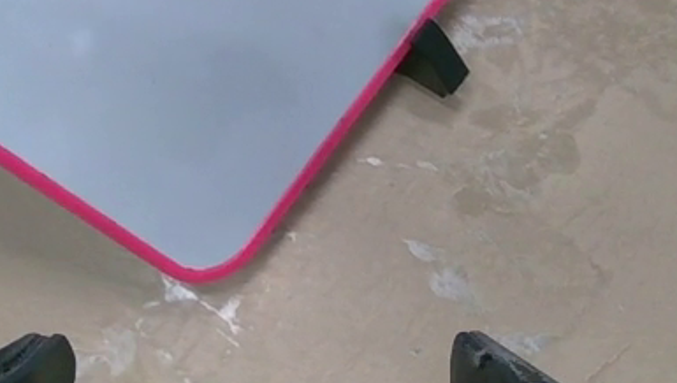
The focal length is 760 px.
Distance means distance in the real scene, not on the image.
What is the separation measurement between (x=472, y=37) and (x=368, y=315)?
12.9cm

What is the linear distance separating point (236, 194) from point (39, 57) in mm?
89

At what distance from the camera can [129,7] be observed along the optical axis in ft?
0.81

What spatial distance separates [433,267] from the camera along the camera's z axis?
316mm

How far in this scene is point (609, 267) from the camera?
315mm

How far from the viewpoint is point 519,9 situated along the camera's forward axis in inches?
13.37

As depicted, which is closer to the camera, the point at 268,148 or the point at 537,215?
the point at 268,148

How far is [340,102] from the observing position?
302 mm

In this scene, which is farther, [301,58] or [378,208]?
[378,208]

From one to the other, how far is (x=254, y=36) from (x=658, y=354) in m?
0.20

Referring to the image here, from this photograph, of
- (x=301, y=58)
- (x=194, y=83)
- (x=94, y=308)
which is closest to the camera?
(x=194, y=83)

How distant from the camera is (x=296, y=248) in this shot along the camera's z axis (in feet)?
1.05

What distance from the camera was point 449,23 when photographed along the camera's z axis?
339 mm

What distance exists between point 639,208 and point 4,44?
251 millimetres

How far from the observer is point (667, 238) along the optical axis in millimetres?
318

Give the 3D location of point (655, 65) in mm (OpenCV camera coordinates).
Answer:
(135, -54, 334)

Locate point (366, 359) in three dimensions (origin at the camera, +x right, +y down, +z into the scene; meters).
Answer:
(0.011, 0.069, 0.309)

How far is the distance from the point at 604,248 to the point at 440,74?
9.9cm

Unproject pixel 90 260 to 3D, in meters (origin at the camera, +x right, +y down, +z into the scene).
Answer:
(-0.107, 0.030, 0.319)

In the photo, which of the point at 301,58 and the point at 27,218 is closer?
the point at 301,58

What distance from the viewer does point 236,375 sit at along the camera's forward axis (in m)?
0.31

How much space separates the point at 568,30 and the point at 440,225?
0.10 m

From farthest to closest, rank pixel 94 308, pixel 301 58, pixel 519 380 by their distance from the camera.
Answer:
pixel 94 308, pixel 301 58, pixel 519 380
